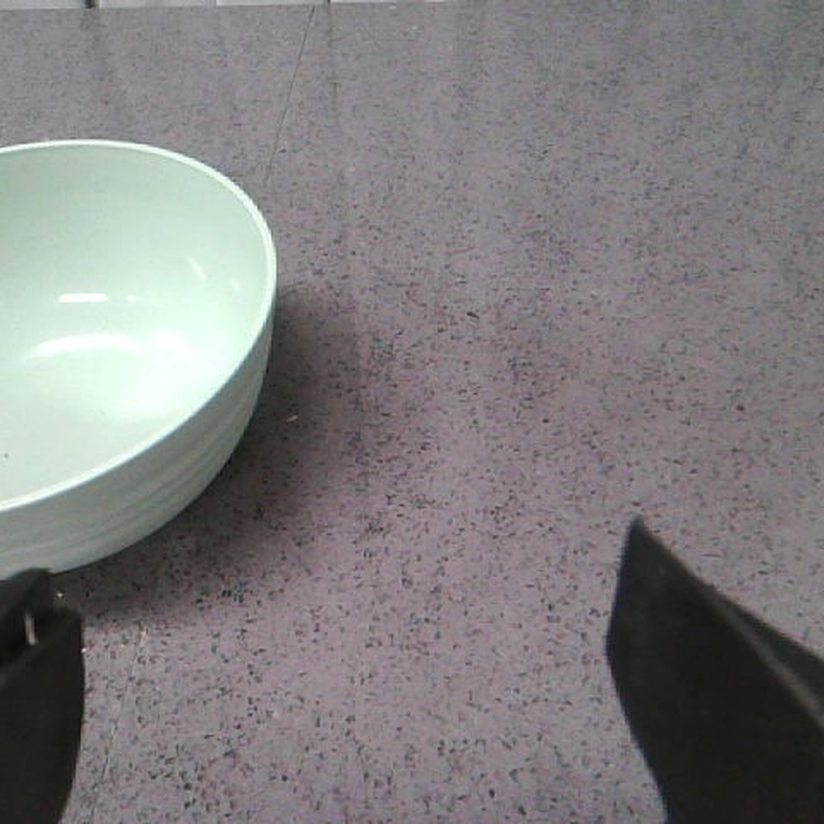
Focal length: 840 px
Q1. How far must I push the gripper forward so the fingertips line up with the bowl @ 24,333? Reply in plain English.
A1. Depth-wise, along the approach, the bowl @ 24,333 lies in front of the fingers by 280 mm.

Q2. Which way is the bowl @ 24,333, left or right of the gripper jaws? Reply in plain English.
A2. To reach the bowl @ 24,333, the hand has to go left.

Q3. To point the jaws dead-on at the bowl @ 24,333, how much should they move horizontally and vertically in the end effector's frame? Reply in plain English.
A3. The alignment correction needed for the bowl @ 24,333 in the tool frame is 143 mm left and 42 mm down.

